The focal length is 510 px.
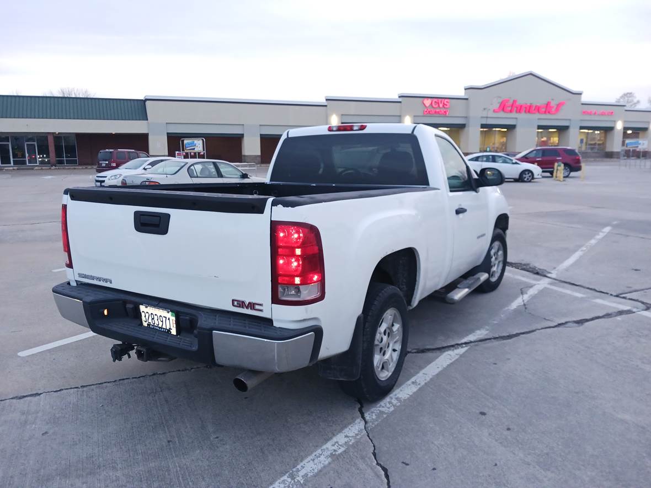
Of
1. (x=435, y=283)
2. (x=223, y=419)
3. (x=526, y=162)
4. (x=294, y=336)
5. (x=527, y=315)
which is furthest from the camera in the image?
(x=526, y=162)

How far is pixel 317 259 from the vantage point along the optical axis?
292 centimetres

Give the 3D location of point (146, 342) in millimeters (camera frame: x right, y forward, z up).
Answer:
(-1147, 3285, -633)

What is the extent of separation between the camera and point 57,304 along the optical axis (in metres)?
3.75

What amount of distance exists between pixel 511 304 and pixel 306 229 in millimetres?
4157

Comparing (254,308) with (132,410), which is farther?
(132,410)

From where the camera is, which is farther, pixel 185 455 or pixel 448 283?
pixel 448 283

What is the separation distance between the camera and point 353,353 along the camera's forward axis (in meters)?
3.30

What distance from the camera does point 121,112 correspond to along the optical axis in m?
43.5

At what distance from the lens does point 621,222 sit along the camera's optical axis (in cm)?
1278

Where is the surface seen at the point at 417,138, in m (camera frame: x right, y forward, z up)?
(0.84, 4.65, 0.96)

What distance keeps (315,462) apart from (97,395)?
1.89 meters

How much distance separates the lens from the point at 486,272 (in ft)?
20.3

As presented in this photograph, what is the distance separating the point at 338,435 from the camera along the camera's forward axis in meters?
3.37

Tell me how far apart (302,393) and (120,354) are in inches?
53.7

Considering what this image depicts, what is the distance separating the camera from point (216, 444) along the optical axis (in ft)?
10.7

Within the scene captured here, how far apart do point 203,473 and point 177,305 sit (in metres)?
1.01

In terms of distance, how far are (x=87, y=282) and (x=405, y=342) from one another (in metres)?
2.43

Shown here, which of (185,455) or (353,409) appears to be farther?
(353,409)

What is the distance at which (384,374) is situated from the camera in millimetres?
3824

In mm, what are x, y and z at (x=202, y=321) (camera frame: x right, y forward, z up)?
(-732, 3043, -458)

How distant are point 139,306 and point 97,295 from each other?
393 millimetres

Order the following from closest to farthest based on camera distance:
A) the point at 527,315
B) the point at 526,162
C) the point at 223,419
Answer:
1. the point at 223,419
2. the point at 527,315
3. the point at 526,162
